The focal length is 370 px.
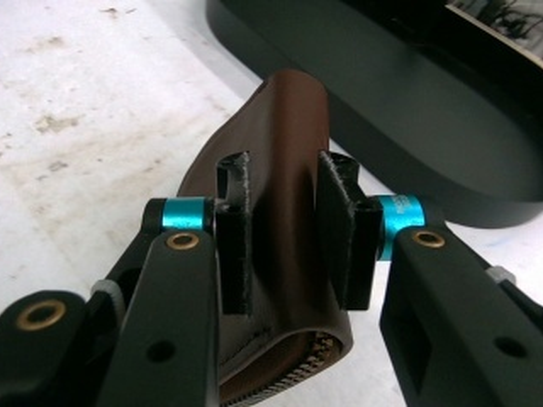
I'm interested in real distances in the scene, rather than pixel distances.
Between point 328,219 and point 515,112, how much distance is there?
25.3 centimetres

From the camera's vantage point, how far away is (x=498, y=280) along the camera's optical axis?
0.076 meters

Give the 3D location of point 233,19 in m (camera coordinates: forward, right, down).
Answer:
(0.244, -0.026, -0.123)

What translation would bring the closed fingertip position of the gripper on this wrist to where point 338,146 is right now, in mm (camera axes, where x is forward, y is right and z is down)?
(116, 37, -41)

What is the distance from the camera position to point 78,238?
16.7cm

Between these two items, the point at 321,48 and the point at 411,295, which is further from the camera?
the point at 321,48

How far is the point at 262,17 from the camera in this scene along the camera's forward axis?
0.290 m

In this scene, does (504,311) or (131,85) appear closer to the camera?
(504,311)

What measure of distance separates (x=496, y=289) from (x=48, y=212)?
0.592 ft

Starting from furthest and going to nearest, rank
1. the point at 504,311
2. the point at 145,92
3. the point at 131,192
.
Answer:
1. the point at 145,92
2. the point at 131,192
3. the point at 504,311

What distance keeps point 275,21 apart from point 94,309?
280 millimetres

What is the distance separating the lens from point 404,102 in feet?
0.859

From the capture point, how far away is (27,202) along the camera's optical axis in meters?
0.172

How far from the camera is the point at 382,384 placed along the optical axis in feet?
0.515

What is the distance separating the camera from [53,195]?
176mm

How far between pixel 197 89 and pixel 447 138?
6.58 inches

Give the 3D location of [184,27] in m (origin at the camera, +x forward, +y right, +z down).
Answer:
(0.266, -0.064, -0.129)

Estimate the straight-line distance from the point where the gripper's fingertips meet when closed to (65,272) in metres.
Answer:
0.107

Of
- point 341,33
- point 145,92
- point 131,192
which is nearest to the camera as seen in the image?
point 131,192

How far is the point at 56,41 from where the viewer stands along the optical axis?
0.774 ft

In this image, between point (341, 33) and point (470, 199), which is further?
point (341, 33)

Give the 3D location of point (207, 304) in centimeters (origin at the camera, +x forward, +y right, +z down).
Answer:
(5.9, -1.0, 1.6)

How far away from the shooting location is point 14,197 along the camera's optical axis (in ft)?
0.564

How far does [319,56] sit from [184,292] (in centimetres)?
25.0

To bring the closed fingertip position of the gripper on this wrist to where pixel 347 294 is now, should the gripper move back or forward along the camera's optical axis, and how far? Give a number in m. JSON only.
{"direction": "back", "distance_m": 0.027}

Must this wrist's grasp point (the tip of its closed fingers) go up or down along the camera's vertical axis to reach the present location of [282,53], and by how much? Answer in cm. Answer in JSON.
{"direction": "up", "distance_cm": 10.0}

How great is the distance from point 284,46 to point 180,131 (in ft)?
0.376
